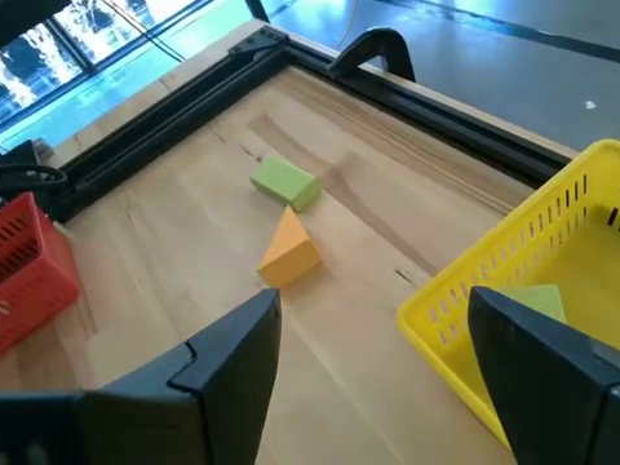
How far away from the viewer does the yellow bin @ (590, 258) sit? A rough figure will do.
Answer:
The depth of the yellow bin @ (590, 258) is 23 cm.
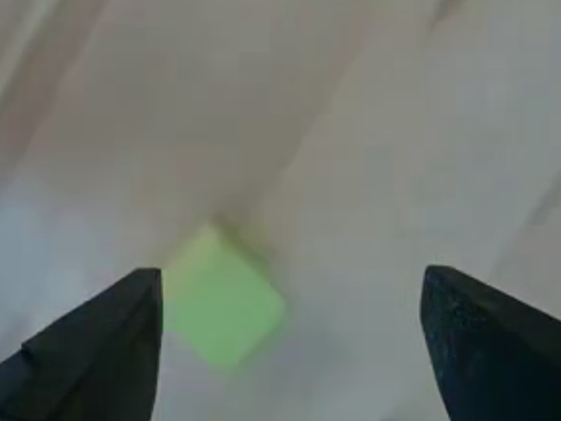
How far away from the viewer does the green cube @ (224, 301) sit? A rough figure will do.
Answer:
The depth of the green cube @ (224, 301) is 22 cm.
